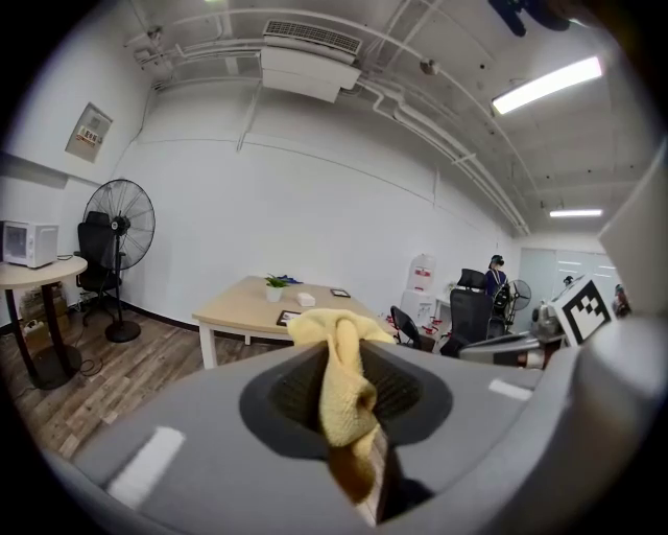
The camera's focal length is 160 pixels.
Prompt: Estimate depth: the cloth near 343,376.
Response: 9.7 centimeters.

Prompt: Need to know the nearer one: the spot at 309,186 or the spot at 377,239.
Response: The spot at 309,186.

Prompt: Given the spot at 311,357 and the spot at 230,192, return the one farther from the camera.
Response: The spot at 230,192.

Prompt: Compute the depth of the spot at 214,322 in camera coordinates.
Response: 52.3 centimeters.

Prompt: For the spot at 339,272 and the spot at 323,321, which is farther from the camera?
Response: The spot at 339,272.

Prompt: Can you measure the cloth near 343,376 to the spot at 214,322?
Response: 67.3 centimeters.

